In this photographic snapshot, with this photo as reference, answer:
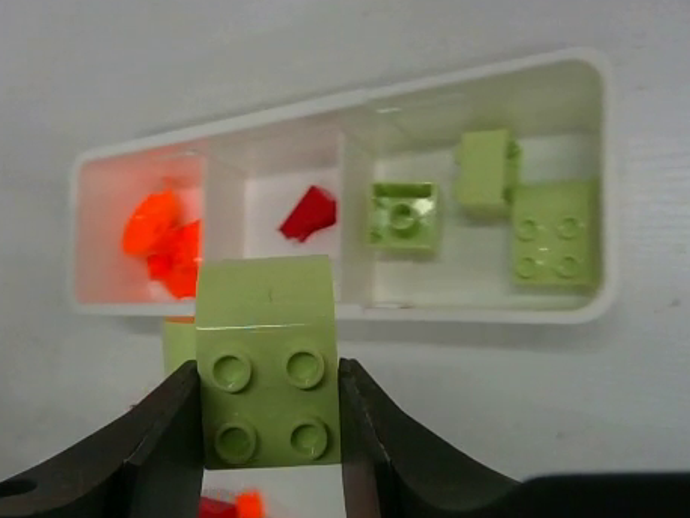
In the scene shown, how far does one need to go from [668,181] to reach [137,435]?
0.797 ft

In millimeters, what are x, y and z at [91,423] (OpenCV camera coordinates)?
(-186, 121, 416)

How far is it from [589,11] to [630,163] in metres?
0.073

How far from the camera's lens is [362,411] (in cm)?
10.5

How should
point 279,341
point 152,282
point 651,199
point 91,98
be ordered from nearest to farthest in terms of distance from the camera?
1. point 279,341
2. point 651,199
3. point 152,282
4. point 91,98

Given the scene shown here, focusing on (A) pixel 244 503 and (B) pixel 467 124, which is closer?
(B) pixel 467 124

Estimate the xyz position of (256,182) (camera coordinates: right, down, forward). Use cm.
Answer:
(-5.3, -4.5, 35.7)

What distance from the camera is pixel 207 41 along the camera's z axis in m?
0.394

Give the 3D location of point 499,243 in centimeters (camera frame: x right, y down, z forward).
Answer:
(7.2, -0.7, 28.6)

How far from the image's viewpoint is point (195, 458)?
0.116 m

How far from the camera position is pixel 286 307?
135mm

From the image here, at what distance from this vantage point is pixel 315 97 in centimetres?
34.7

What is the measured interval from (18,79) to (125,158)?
0.806 feet

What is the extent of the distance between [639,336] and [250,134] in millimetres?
199

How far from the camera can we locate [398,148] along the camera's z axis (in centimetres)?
31.1

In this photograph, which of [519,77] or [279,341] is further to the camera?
[519,77]

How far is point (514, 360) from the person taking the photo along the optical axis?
11.02 inches

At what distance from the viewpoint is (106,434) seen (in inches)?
3.67

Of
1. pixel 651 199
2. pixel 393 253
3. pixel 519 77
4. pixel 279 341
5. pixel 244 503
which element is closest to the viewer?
pixel 279 341

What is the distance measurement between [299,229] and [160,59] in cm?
18.7

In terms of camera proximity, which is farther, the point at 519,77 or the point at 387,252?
the point at 387,252

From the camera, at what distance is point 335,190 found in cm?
33.1

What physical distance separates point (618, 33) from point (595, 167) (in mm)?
59
